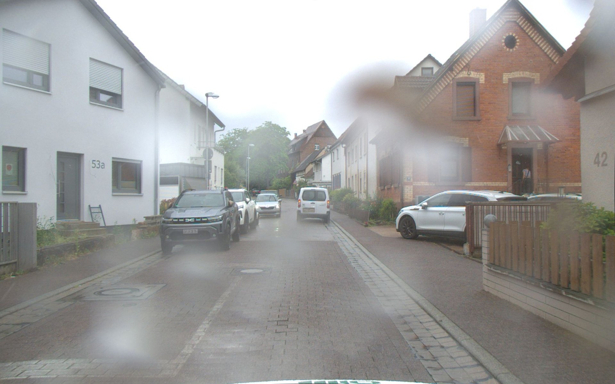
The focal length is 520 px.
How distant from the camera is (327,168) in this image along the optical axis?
78790mm

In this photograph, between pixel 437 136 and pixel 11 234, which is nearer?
pixel 11 234

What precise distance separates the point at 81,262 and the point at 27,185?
4700mm

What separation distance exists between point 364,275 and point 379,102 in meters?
27.8

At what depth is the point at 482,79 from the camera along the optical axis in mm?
24115

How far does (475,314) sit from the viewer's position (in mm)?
6291

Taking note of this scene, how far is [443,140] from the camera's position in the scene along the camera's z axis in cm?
2395

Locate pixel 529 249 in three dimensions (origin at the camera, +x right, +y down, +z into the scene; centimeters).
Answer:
(272, 72, 648)

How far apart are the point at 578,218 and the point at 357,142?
3730 cm

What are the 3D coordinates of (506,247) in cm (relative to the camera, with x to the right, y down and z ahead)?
(270, 78, 719)

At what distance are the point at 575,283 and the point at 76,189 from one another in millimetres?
15346

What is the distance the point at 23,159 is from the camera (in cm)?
1484

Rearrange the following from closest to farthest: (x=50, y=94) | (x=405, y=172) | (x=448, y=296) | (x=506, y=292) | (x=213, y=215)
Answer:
(x=506, y=292), (x=448, y=296), (x=213, y=215), (x=50, y=94), (x=405, y=172)

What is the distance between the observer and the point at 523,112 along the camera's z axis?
80.1 feet

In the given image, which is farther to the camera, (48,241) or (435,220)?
(435,220)

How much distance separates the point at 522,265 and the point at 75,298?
6.63 metres

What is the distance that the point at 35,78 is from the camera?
1541 centimetres

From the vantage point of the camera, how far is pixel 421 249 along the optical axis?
1435cm

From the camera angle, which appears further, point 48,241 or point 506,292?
point 48,241

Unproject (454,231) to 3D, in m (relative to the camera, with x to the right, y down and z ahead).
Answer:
(4.24, 1.21, 15.44)

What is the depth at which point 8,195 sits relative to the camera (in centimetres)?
1426

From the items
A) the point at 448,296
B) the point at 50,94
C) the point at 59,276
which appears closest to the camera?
the point at 448,296

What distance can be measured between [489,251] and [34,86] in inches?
539
